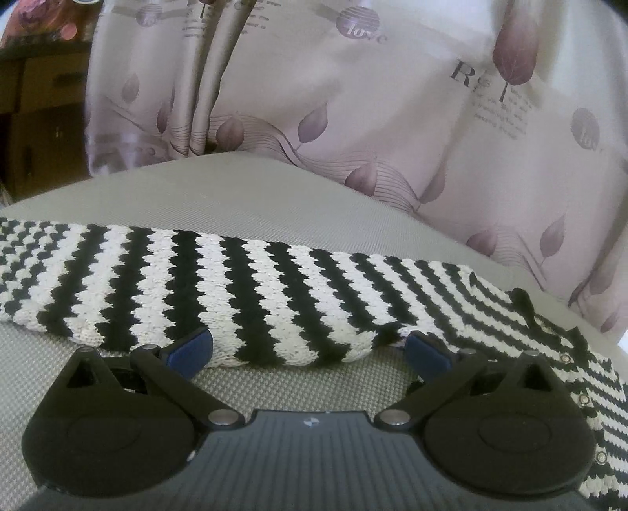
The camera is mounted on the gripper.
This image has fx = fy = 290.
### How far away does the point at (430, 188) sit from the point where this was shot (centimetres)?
~49.4 cm.

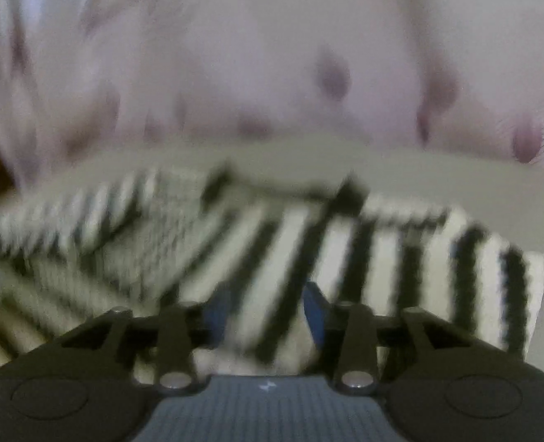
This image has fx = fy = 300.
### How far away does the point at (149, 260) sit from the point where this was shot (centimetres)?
~27.4 cm.

